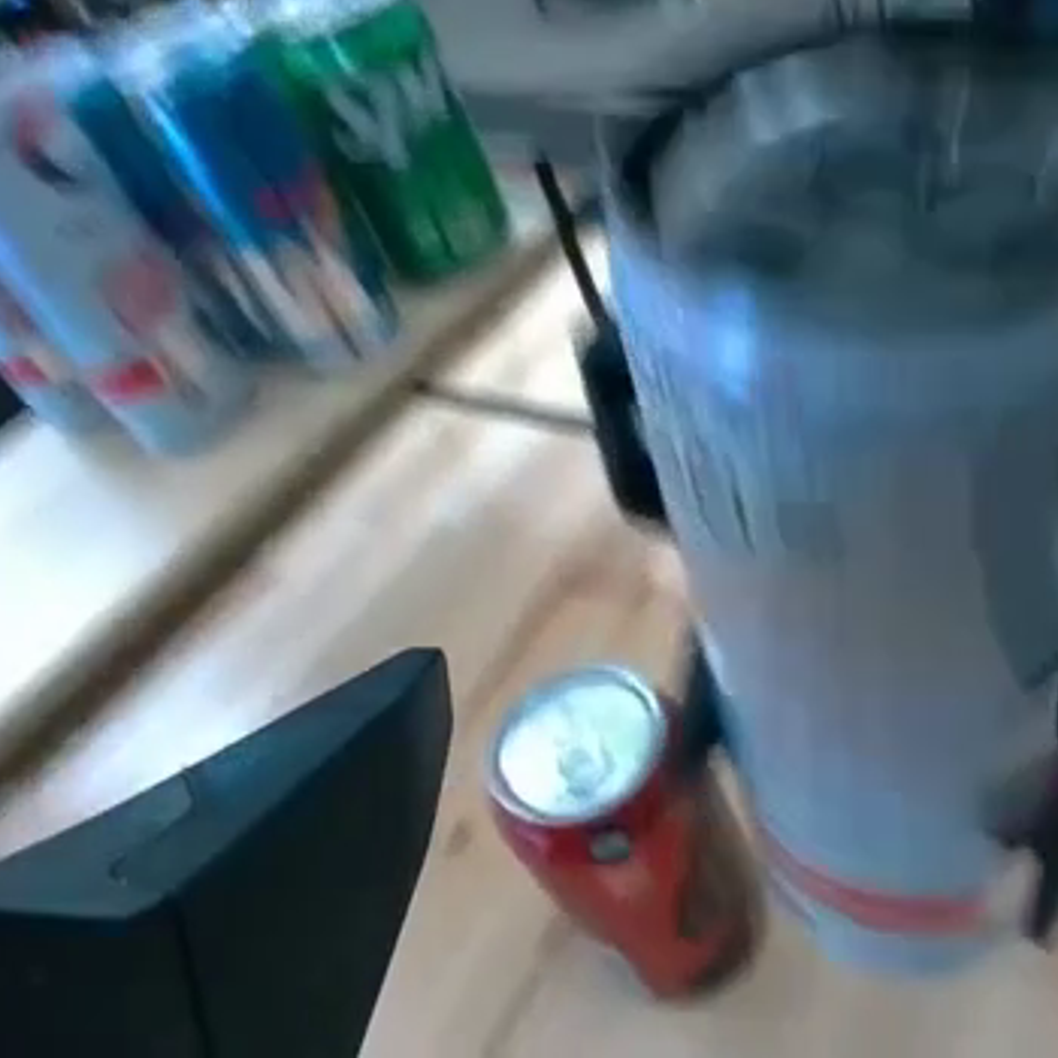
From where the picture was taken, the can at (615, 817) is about 26.4 cm away.
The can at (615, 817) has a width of 5.7 cm.
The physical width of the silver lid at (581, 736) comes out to 5.3 cm.
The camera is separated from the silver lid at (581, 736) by 28.2 cm.
